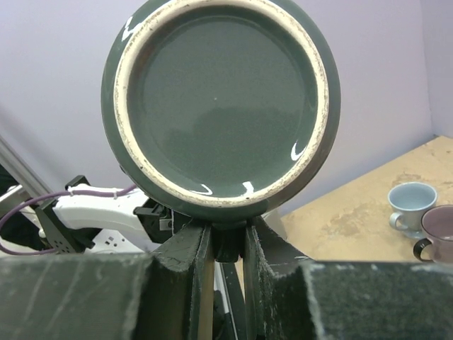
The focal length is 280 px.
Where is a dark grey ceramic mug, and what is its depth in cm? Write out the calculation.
Position in the image: (221, 88)
Edge pixels: (102, 110), (339, 110)
Span in the image = 339 − 102 = 237 px
Physical span ≈ 7.8 cm
Distance from the camera = focal length × physical span ÷ span in the image = 280 × 7.8 ÷ 237 = 9.2 cm
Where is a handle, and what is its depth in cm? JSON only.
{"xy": [423, 242], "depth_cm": 48.1}
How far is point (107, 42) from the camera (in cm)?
59.7
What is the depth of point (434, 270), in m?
0.033
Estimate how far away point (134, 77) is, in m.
0.088
